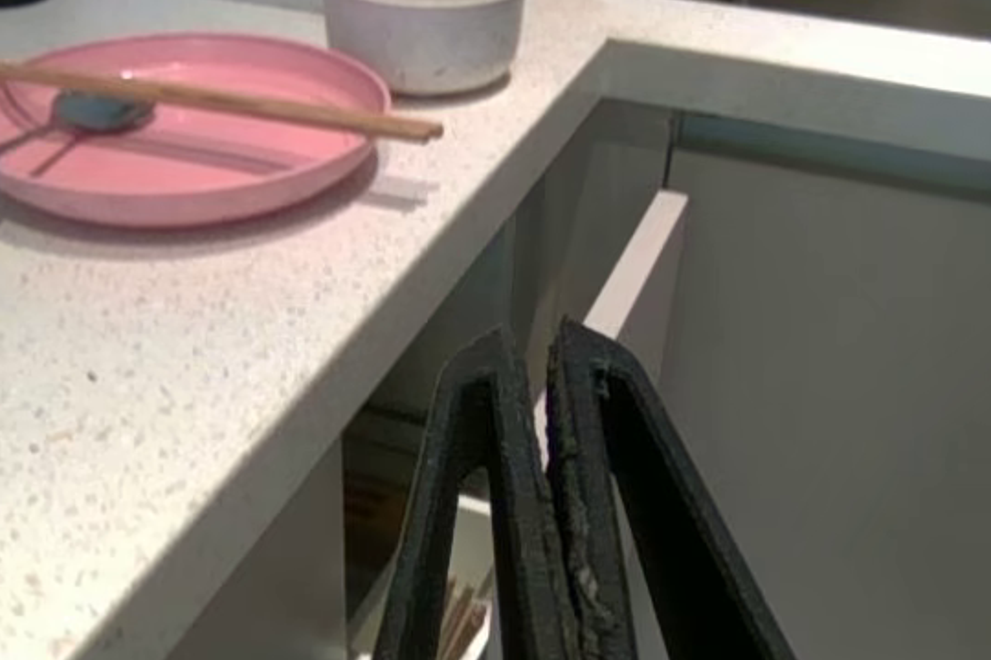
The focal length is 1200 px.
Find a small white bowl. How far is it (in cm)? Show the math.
Pixel: (424, 17)
Edge pixels: (325, 22), (522, 22)
Span in pixels = 522 − 325 = 197 px
True span ≈ 10.5 cm
Distance from the camera = focal length × true span / span in pixels = 1200 × 10.5 / 197 = 64.0 cm
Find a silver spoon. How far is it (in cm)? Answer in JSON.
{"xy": [17, 142], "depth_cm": 52.7}
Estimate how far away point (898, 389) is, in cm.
81.7
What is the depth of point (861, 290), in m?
0.79
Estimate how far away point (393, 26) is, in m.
0.62
